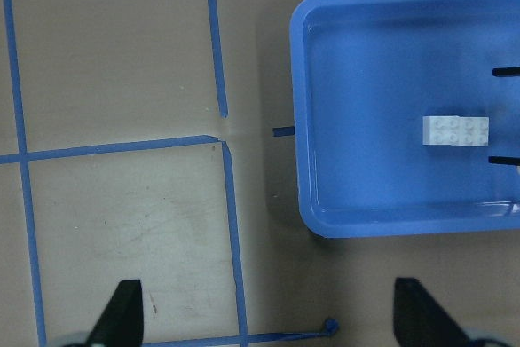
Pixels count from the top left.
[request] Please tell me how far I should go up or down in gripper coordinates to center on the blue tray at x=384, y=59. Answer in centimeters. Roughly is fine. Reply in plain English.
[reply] The up/down offset of the blue tray at x=384, y=59 from the tool axis, in the gripper frame, is 11 cm up.
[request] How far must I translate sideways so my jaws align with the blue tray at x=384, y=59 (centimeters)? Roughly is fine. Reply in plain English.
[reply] The left/right displacement of the blue tray at x=384, y=59 relative to the tool tip is 15 cm to the right.
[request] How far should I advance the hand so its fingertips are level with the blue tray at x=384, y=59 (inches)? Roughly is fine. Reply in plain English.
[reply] The approach depth from the fingertips to the blue tray at x=384, y=59 is about 13 in.
